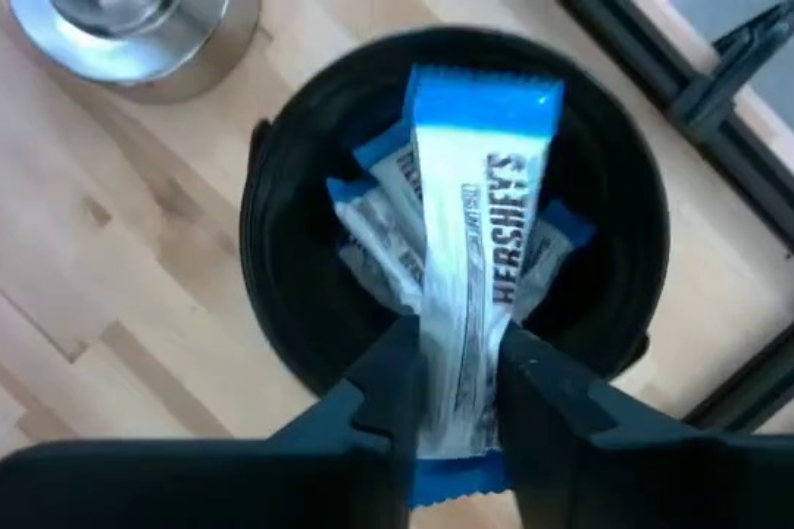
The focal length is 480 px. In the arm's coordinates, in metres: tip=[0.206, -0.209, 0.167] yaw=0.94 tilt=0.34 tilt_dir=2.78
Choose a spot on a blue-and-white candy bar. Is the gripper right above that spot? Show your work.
Blue-and-white candy bar: pixel (472, 222)
Going straight down, the gripper lands at: (466, 342)
Error right in the image ~ 0.001 m
Error up in the image ~ 0.026 m
Image right, in the arm's axes = (cos(yaw), sin(yaw)) = (cos(0.94), sin(0.94)) = (0.590, 0.808)
Image up, in the arm's axes = (-sin(yaw), cos(yaw)) = (-0.808, 0.590)
Move = error right * image right + error up * image up = 0.001 * (0.590, 0.808) + 0.026 * (-0.808, 0.590) = (-0.020, 0.016) m
Goal = tip + move = (0.206, -0.209) + (-0.020, 0.016) = (0.186, -0.193) m
Distance to move = sqrt((-0.020)**2 + 0.016**2) = 0.026 m
Lined up (within 0.02 m)? 0.026 >= 0.02, so no
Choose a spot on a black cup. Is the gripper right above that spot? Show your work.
Black cup: pixel (268, 222)
Going straight down, the gripper lands at: (466, 342)
Error right in the image ~ -0.075 m
Error up in the image ~ 0.030 m
Image right, in the arm's axes = (cos(yaw), sin(yaw)) = (cos(0.94), sin(0.94)) = (0.590, 0.808)
Image up, in the arm's axes = (-sin(yaw), cos(yaw)) = (-0.808, 0.590)
Move = error right * image right + error up * image up = -0.075 * (0.590, 0.808) + 0.030 * (-0.808, 0.590) = (-0.068, -0.043) m
Goal = tip + move = (0.206, -0.209) + (-0.068, -0.043) = (0.138, -0.252) m
Distance to move = sqrt((-0.068)**2 + (-0.043)**2) = 0.080 m
Lined up (within 0.02 m)? 0.080 >= 0.02, so no
